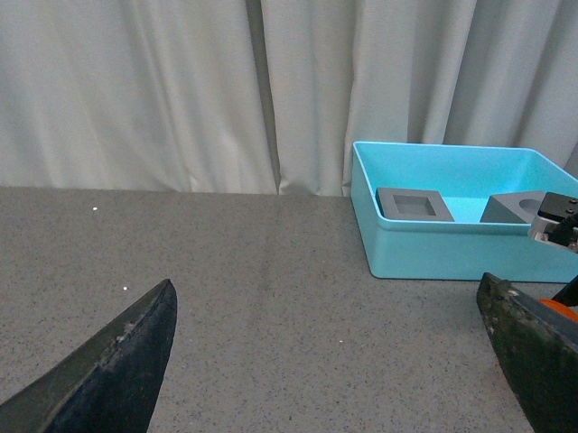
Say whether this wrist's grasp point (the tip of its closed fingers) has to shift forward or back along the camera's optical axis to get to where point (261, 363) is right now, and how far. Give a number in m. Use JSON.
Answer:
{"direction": "forward", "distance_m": 0.278}

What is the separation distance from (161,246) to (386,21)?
18.04 inches

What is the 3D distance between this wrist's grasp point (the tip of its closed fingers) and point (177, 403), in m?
0.307

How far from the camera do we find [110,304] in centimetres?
44.1

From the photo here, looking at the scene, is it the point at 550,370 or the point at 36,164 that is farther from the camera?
the point at 36,164

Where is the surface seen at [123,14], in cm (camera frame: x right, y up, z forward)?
(-23.8, 29.8, 51.3)

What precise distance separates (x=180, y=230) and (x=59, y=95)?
0.958ft

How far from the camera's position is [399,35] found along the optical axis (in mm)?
517

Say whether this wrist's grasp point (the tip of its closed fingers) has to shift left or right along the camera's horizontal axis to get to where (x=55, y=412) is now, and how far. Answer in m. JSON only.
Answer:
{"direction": "left", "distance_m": 0.048}

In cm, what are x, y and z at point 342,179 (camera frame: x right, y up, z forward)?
(10.0, 7.8, 66.8)

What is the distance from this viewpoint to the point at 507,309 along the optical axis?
87 mm

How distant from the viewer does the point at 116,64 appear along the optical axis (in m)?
0.544

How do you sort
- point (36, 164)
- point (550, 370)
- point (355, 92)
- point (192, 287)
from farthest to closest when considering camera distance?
point (36, 164)
point (355, 92)
point (192, 287)
point (550, 370)

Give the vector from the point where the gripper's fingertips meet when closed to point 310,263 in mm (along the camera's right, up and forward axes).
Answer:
(21, -41, 414)

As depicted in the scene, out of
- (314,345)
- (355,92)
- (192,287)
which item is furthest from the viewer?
(355,92)

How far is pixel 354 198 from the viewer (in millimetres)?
617

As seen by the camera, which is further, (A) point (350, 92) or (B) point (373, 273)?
(A) point (350, 92)

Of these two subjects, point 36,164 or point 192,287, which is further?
point 36,164

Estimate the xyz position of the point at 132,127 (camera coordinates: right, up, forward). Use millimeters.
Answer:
(-260, 157, 596)

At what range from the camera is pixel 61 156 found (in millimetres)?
633

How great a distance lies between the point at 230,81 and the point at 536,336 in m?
0.555

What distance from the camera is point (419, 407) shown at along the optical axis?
0.343 metres

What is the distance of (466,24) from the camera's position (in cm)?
50.9

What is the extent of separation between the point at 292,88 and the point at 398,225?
263 mm

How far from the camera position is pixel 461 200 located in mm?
676

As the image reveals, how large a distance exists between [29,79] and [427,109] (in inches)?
25.27

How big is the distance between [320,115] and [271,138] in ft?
0.295
